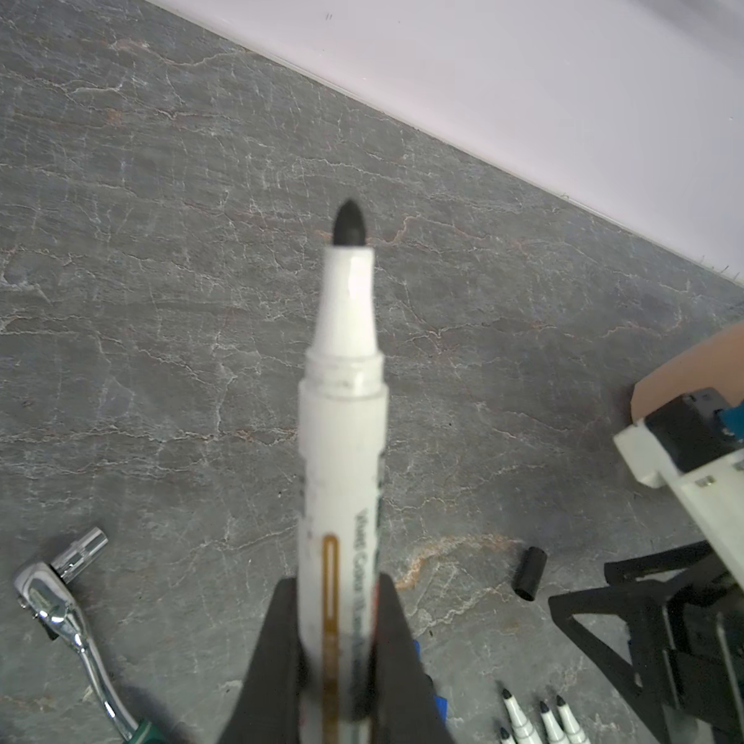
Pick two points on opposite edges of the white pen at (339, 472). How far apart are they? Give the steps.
True size ≈ 1.1 cm
Endpoints: (303, 472), (382, 473)
Size in pixels = √((382 − 303)² + (473 − 472)²) = 79 px
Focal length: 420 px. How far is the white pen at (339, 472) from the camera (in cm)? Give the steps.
Distance = focal length × true size / size in pixels = 420 × 1.1 / 79 = 5.8 cm
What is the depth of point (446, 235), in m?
0.43
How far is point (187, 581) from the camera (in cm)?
23.5
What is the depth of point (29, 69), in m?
0.33
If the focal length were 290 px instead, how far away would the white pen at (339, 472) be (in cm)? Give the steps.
Distance = focal length × true size / size in pixels = 290 × 1.1 / 79 = 4.0 cm
